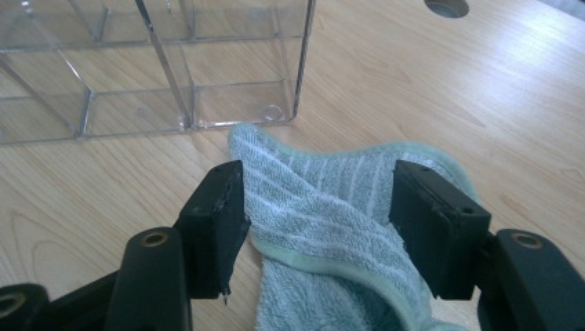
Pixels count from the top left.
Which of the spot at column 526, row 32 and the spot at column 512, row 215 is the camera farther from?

The spot at column 526, row 32.

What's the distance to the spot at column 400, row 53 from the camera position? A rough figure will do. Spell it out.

Twenty-eight centimetres.

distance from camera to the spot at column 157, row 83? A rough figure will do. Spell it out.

Twenty-five centimetres.

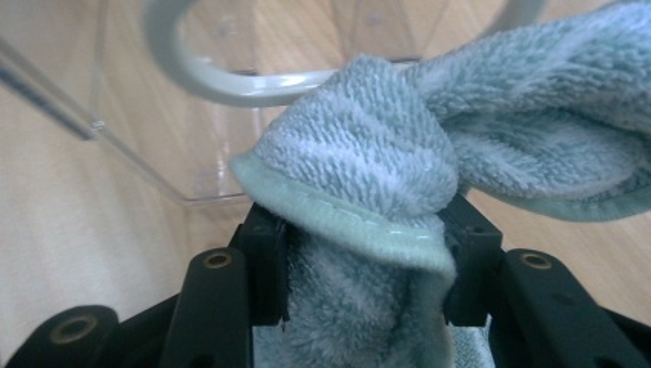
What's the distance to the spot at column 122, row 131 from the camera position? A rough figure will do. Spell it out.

Nineteen centimetres.

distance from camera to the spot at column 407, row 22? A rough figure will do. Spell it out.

Twenty-two centimetres.

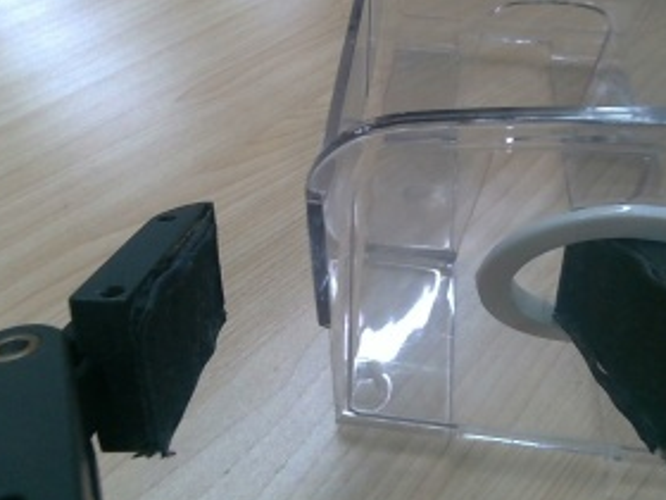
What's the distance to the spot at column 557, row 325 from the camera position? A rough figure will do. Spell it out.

Eleven centimetres.

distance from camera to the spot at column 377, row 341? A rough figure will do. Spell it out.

Twenty centimetres.

